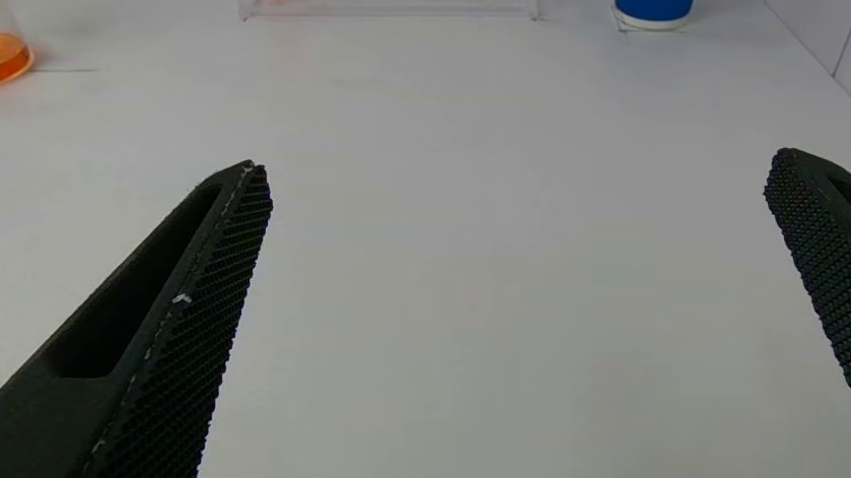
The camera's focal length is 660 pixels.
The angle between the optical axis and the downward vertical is 48 deg.
